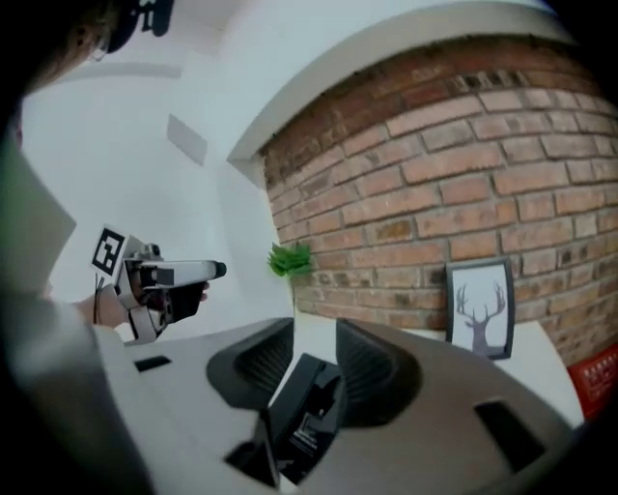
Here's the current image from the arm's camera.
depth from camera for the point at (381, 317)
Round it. approximately 37 centimetres
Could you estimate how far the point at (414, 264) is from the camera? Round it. approximately 30 centimetres
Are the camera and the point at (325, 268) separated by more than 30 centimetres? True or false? true
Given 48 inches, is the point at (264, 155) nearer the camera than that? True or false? true
